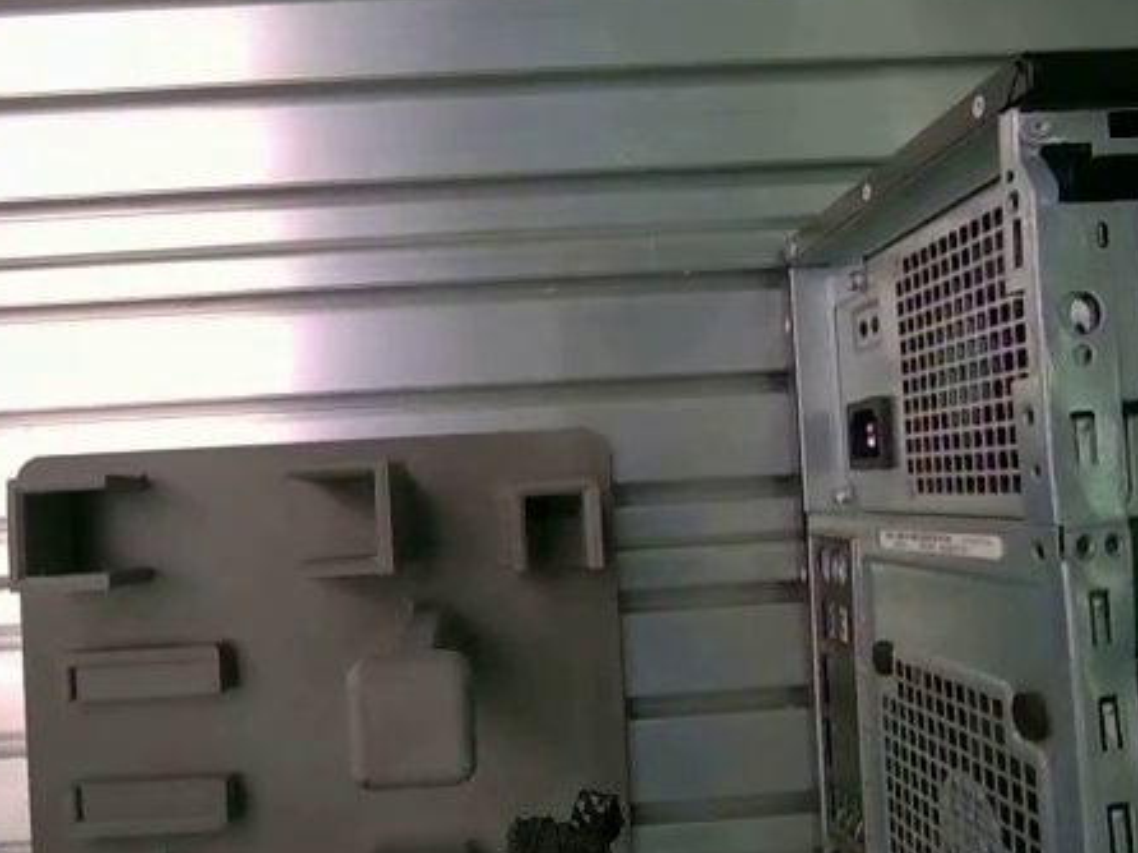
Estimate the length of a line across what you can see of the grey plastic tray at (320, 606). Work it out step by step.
Physical span ≈ 21.8 cm
Edge pixels: (28, 746), (624, 711)
Apparent span = sqrt((624 - 28)^2 + (746 - 711)^2) = 597 px
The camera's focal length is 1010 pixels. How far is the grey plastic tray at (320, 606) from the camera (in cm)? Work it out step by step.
Distance from the camera = focal length * physical span / apparent span = 1010 * 21.8 / 597 = 36.9 cm
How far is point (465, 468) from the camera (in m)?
0.37
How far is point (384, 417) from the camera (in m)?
0.38
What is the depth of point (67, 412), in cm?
37.8
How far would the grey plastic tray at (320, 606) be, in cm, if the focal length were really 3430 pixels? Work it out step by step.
Distance from the camera = focal length * physical span / apparent span = 3430 * 21.8 / 597 = 125.2 cm
